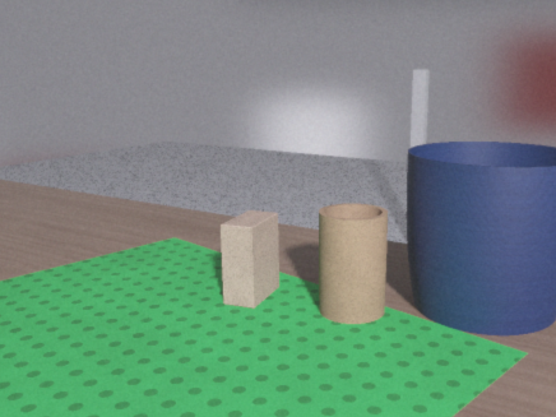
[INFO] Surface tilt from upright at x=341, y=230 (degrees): 0
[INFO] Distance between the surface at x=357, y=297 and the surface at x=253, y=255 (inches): 3
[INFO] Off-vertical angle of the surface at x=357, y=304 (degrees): 1
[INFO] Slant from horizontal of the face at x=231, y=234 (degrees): 90
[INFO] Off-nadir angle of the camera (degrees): 76
